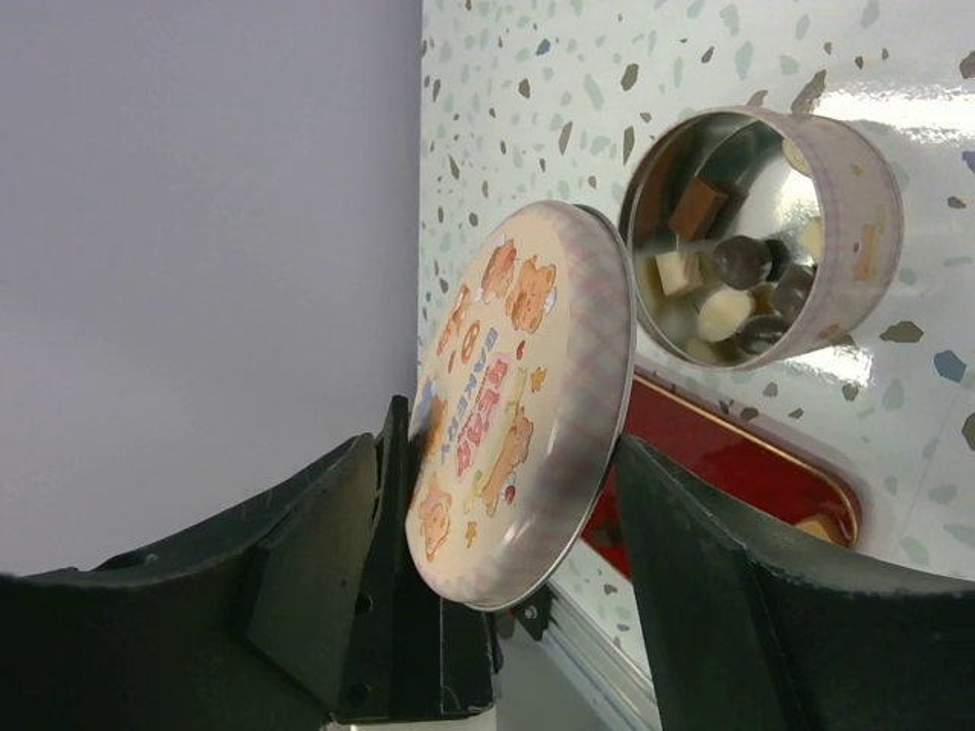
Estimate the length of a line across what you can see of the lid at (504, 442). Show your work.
Physical size ≈ 12.2 cm
Opposite edges: (451, 599), (585, 209)
Size in the image = sqrt((585 - 451)^2 + (599 - 209)^2) = 412 px
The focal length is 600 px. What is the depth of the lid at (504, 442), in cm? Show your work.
Distance = focal length * physical size / size in the image = 600 * 12.2 / 412 = 17.8 cm
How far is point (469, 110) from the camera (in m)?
0.603
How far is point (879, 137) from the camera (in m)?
0.292
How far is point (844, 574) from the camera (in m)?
0.064
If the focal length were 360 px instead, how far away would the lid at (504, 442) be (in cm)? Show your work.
Distance = focal length * physical size / size in the image = 360 * 12.2 / 412 = 10.7 cm
